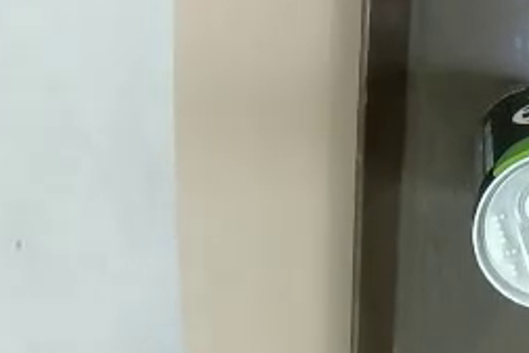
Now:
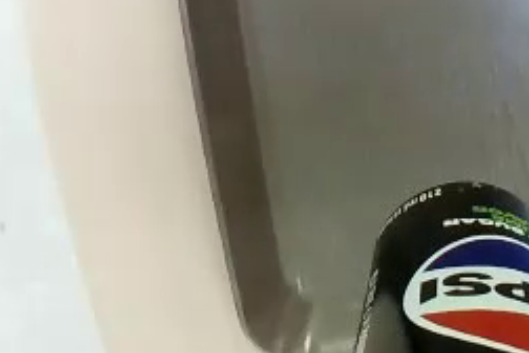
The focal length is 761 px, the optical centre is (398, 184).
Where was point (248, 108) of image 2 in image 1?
[398, 316]
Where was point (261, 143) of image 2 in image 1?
[403, 347]
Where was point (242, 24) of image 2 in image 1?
[408, 245]
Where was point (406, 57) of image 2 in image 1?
out of view
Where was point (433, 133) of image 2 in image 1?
out of view
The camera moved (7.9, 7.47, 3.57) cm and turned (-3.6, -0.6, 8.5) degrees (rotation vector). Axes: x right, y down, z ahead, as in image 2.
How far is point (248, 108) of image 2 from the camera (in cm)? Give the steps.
Same point in image 1: (398, 316)
Lens distortion: small
With the camera's turn undone = (398, 316) rotated by (3.6, 0.6, -8.5) degrees = (422, 265)
Disparity in x = 422 − 248 = 174 px
Pixels from centre = 422 − 398 = 24 px
Depth = (focal length × move right − pixels from centre × move ahead) / disparity = (761 × 7.9 − 24 × 3.57) / 174 = (6011.9 − 85.68) / 174 = 5926.22 / 174 = 34.1 cm
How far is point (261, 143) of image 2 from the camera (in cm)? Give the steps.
Same point in image 1: (403, 347)
Lens distortion: small
With the camera's turn undone = (403, 347) rotated by (3.6, 0.6, -8.5) degrees = (431, 295)
Disparity in x = 431 − 261 = 170 px
Pixels from centre = 431 − 398 = 33 px
Depth = (focal length × move right − pixels from centre × move ahead) / disparity = (761 × 7.9 − 33 × 3.57) / 170 = (6011.9 − 117.81) / 170 = 5894.09 / 170 = 34.7 cm
